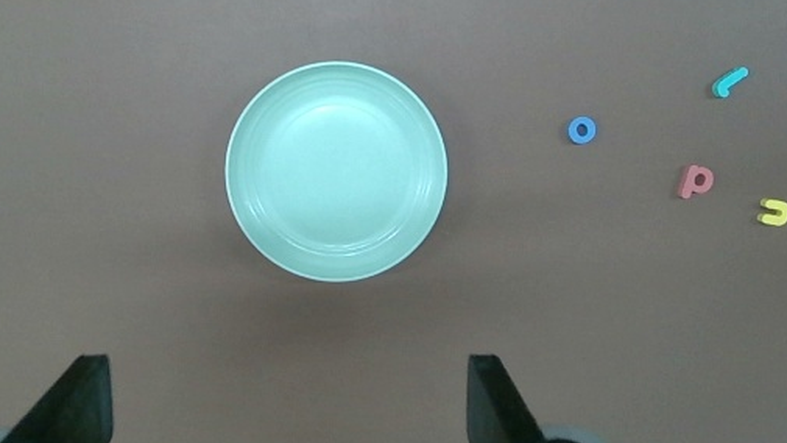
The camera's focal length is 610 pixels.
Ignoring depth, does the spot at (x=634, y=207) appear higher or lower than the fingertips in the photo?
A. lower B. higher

B. higher

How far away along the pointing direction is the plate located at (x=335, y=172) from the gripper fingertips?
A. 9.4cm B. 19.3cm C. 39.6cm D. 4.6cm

C. 39.6cm

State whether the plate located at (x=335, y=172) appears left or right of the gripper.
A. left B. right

B. right

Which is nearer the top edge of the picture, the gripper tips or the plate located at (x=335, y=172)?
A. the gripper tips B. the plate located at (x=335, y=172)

B. the plate located at (x=335, y=172)

